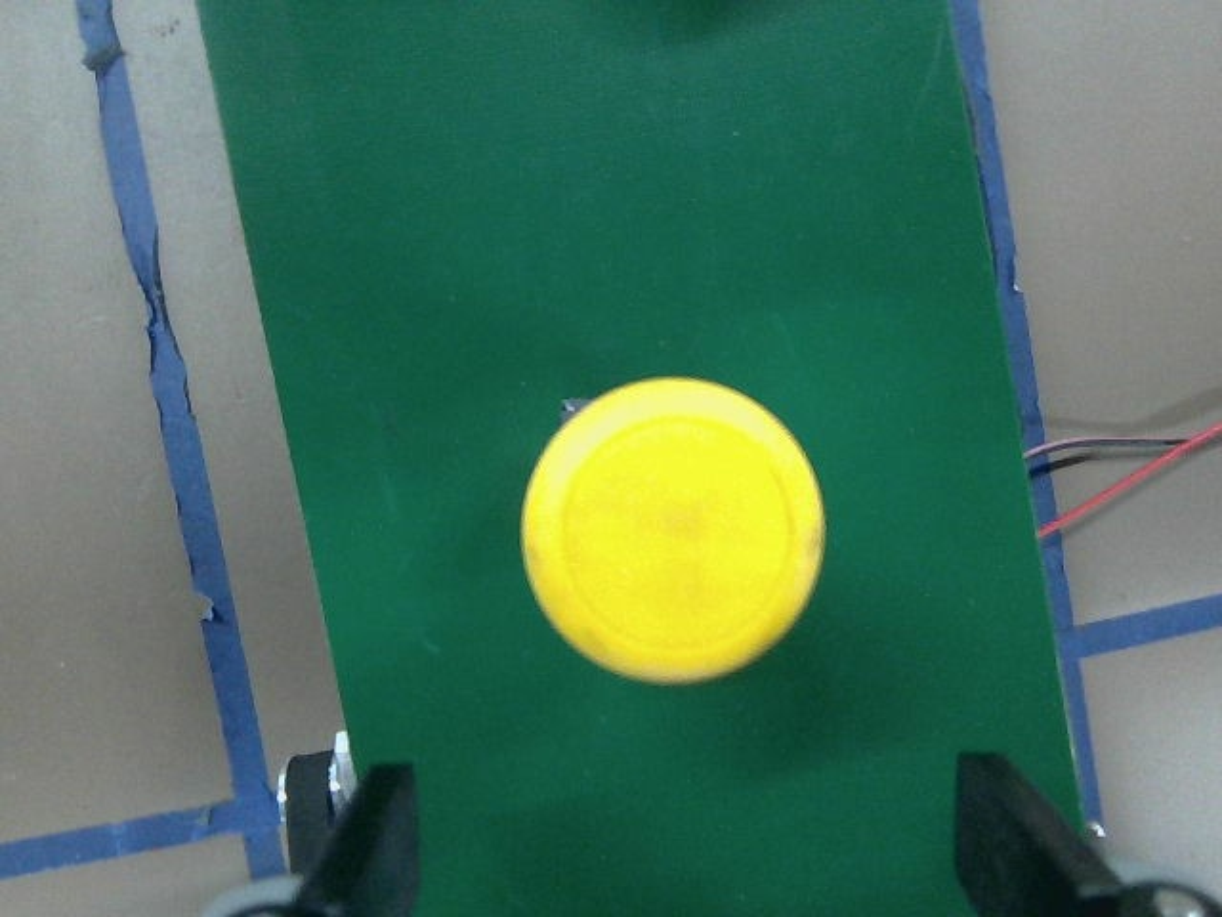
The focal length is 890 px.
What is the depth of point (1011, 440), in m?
0.18
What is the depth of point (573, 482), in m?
0.15
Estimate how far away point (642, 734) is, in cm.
18.4
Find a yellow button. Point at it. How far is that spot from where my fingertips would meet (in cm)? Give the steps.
Where the fingertips would meet: at (680, 778), depth ≈ 16.0 cm
Yellow button: at (673, 514), depth ≈ 14.5 cm
Forward = object depth - fingertip depth = 14.5 - 16.0 = -1.5 cm
Right of the fingertips ≈ -0.2 cm
Down from the fingertips ≈ -4.8 cm
Straight-line distance = sqrt(forward^2 + right^2 + down^2) = sqrt((-1.5)^2 + (-0.2)^2 + (-4.8)^2) = 5.0 cm
